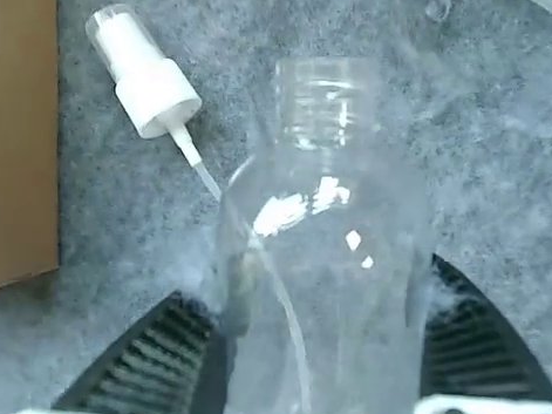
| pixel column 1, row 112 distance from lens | 0.164m |
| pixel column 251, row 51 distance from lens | 0.174m |
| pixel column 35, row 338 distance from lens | 0.208m |
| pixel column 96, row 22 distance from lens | 0.179m |
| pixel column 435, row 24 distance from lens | 0.158m |
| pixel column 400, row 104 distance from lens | 0.164m |
